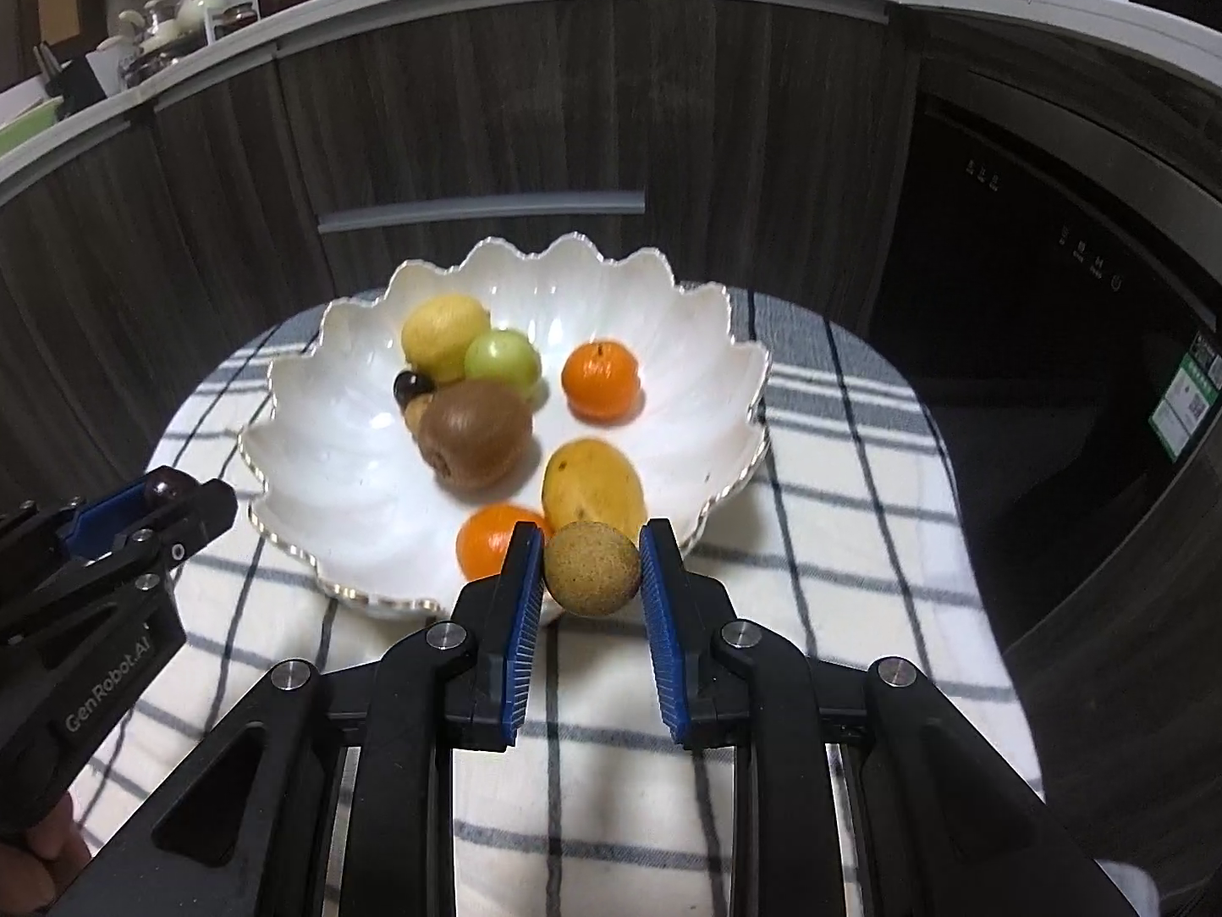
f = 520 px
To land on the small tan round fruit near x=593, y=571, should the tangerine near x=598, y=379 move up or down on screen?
down

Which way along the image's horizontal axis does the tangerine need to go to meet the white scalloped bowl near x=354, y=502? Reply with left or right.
left

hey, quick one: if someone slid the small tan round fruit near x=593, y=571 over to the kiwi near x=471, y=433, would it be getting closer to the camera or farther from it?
farther

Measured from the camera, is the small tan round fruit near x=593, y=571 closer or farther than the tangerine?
closer

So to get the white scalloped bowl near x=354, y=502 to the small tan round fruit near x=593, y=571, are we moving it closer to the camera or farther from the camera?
closer

